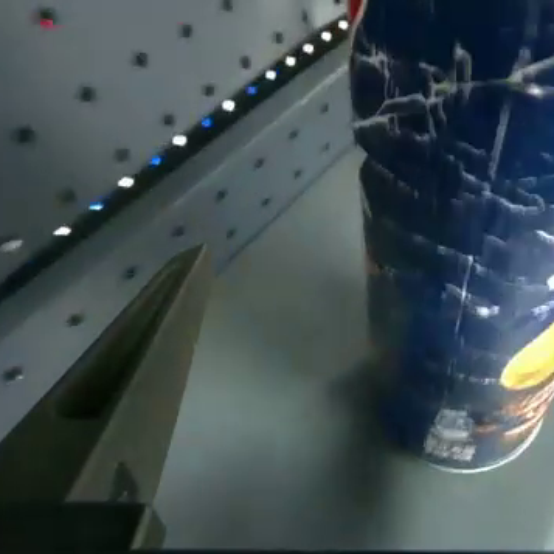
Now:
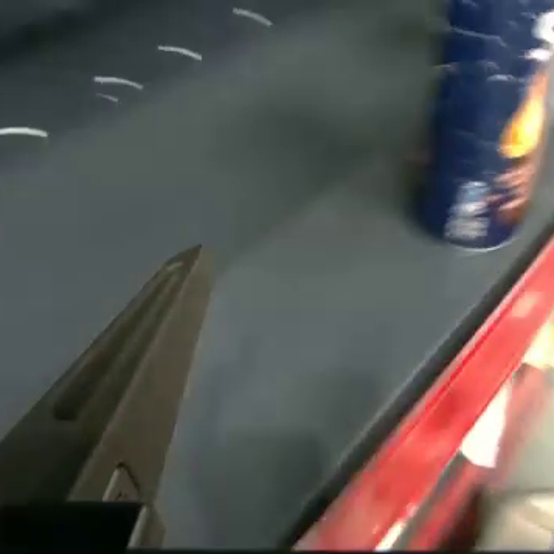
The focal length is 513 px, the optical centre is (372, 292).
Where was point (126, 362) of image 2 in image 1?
on the gripper
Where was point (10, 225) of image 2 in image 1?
out of view
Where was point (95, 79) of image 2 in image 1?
hidden
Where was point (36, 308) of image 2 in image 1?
out of view
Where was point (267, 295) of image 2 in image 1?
out of view
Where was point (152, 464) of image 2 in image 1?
on the gripper
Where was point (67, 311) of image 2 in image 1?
out of view
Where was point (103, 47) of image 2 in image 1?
hidden
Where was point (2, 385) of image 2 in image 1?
out of view
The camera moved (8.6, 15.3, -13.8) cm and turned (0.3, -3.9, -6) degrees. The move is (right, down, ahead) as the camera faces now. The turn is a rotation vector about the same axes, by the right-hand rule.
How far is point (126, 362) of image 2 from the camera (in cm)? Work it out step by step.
In image 1: it moves with the camera, so can't triangulate
Depth by eye ≈ 8.9 cm
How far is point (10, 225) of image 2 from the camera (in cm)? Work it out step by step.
In image 1: out of view, so can't triangulate
Depth by eye ≈ 27.1 cm
